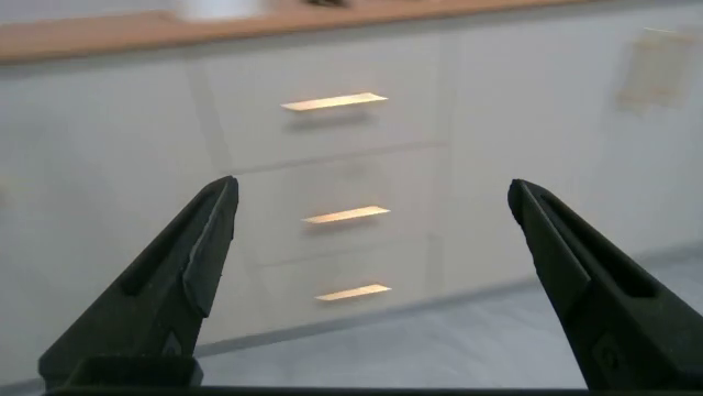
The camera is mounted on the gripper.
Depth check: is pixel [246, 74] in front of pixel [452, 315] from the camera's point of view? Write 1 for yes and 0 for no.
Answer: 1
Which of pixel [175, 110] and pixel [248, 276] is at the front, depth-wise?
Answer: Comparing how far pixel [175, 110] and pixel [248, 276] are from the camera, the nearer is pixel [175, 110].
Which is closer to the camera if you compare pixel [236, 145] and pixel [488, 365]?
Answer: In the depth comparison of pixel [236, 145] and pixel [488, 365], the closer one is pixel [236, 145].
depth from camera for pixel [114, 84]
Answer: The range from the camera to pixel [114, 84] is 52.7 centimetres.
